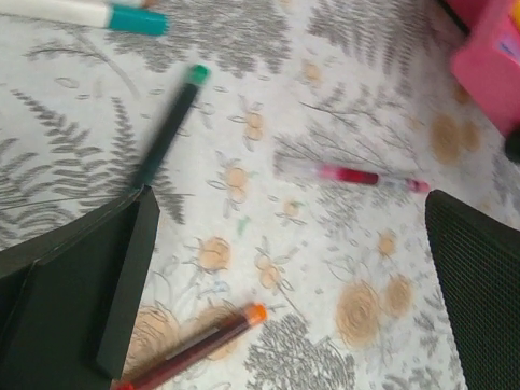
**Would moving the dark green pen near (165, 126) leftward in the camera view bring it horizontally closer to the pink pen near (353, 177)? Answer in JSON.**
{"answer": "no"}

**Which side of the pink pen near (353, 177) is the midpoint between the dark green pen near (165, 126) and the pink pen near (353, 177), left or right? Answer in JSON.**
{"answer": "left"}

**If y increases upward from the bottom of the image, is the y of the pink pen near (353, 177) minus the y of the orange cap near (256, 312) negative or positive? Answer in JSON.**
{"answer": "positive"}

